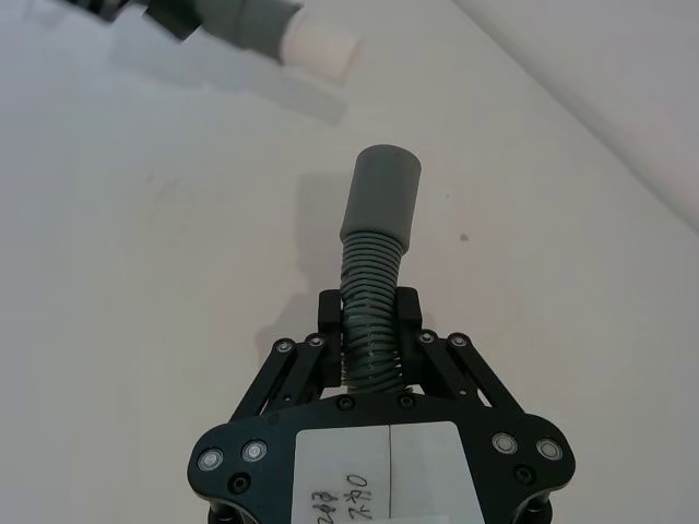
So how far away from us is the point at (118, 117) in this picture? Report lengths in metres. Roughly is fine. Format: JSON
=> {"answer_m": 0.23}
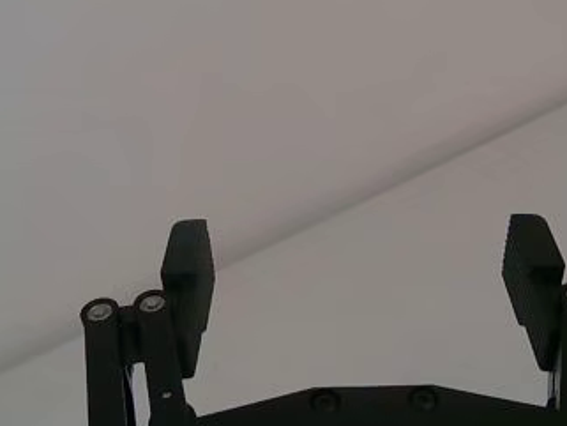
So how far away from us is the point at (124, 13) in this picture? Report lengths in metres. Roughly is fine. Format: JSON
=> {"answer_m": 0.31}
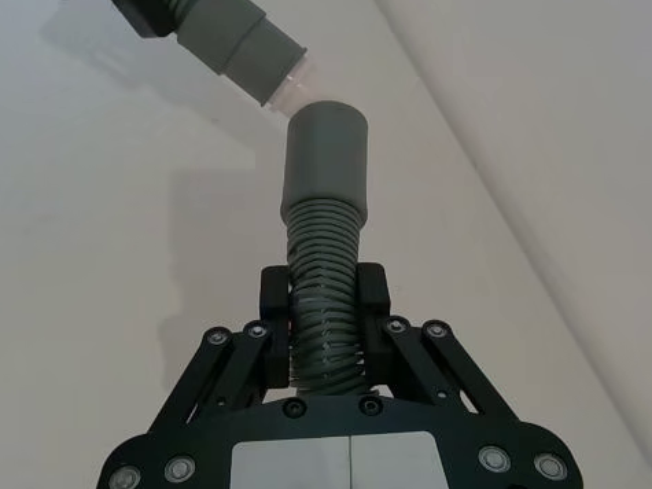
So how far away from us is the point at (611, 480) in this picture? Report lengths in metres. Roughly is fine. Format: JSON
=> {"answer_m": 0.28}
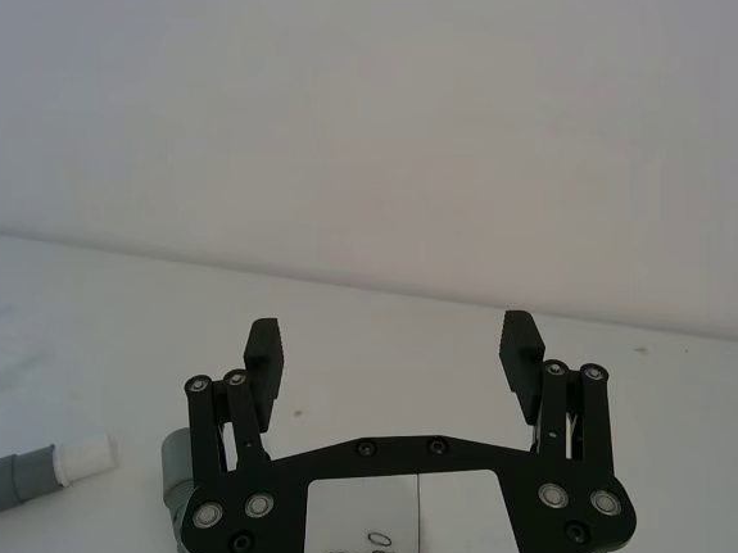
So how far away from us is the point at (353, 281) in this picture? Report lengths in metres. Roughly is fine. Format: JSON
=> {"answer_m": 0.45}
